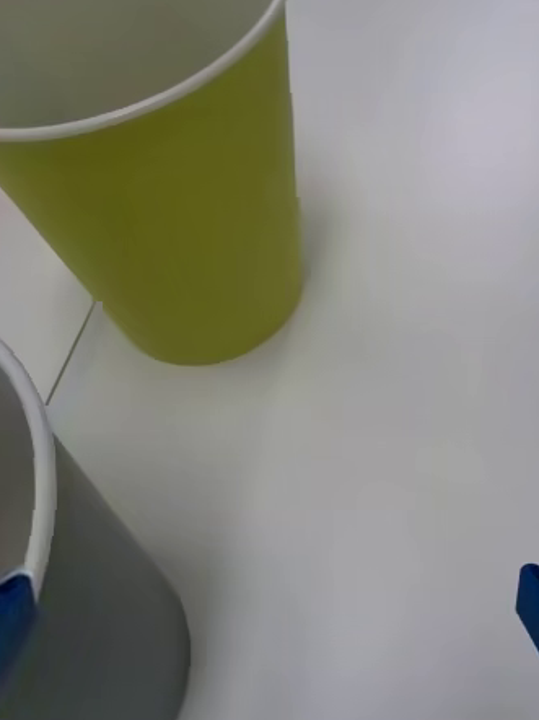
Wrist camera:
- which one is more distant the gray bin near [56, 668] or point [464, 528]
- point [464, 528]
